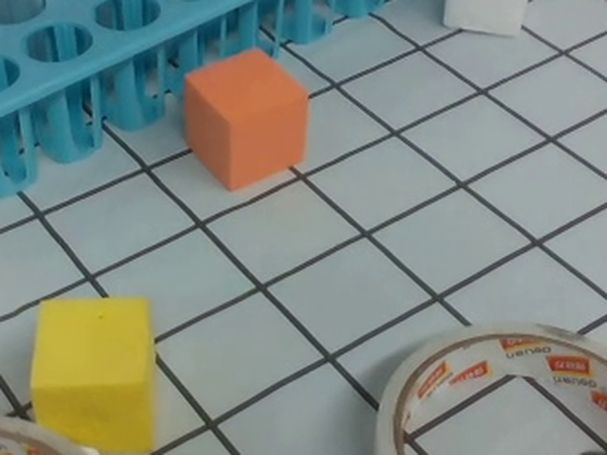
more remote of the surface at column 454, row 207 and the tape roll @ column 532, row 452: The surface at column 454, row 207.
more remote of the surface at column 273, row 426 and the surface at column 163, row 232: The surface at column 163, row 232.
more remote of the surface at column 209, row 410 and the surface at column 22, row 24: The surface at column 22, row 24.
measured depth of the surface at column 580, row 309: 388 mm.
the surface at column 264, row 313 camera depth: 381 mm.
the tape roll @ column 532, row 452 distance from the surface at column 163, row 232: 152 mm.
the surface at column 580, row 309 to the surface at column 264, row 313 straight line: 108 mm.
